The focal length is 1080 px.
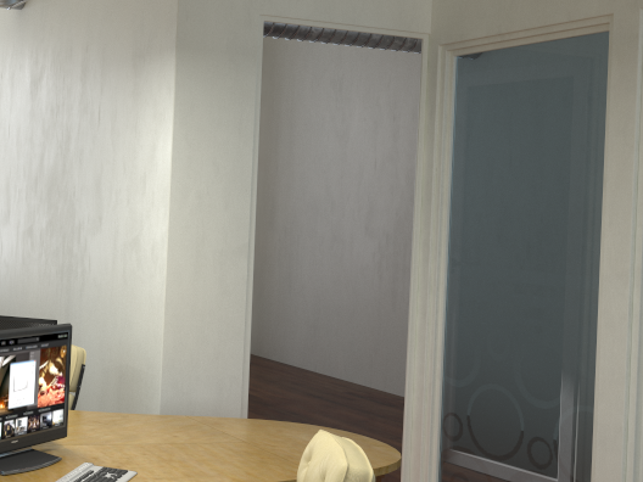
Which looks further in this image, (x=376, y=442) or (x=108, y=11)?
(x=108, y=11)

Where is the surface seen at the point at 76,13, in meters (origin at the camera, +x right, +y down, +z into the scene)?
(-1.72, -1.65, 7.66)

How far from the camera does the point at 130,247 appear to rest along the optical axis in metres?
6.74

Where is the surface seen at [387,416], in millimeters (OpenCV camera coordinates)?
(570, 1636, 10776)

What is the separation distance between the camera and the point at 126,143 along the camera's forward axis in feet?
22.5

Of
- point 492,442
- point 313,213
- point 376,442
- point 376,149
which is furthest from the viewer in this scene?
point 313,213

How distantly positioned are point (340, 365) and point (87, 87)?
20.9 ft

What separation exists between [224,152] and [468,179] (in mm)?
1540

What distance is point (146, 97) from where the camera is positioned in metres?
6.62

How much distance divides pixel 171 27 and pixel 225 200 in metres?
1.08

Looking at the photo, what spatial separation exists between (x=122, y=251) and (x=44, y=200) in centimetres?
154

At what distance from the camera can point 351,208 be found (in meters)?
12.9

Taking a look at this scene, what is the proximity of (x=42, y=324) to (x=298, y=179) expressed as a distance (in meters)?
9.15

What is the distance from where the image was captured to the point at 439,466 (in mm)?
7270

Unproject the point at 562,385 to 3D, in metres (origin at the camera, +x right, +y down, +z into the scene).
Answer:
(1.23, 0.77, 6.49)

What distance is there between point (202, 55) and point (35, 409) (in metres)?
2.69

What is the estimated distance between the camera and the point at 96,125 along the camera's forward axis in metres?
7.27

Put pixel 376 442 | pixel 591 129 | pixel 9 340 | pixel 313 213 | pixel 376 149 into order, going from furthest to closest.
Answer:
1. pixel 313 213
2. pixel 376 149
3. pixel 591 129
4. pixel 376 442
5. pixel 9 340

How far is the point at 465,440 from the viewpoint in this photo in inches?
279

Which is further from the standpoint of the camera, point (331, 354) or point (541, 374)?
point (331, 354)

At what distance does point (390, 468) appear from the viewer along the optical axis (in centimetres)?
513

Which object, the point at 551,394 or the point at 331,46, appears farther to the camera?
the point at 331,46

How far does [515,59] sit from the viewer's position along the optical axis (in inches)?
268
